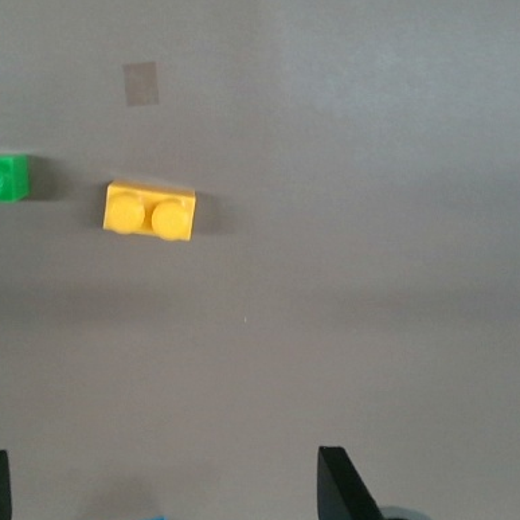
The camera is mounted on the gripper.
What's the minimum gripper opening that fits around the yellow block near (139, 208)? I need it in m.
Approximately 0.033 m
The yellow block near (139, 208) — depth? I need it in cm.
Approximately 35.1 cm
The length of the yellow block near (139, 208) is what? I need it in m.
Approximately 0.059 m
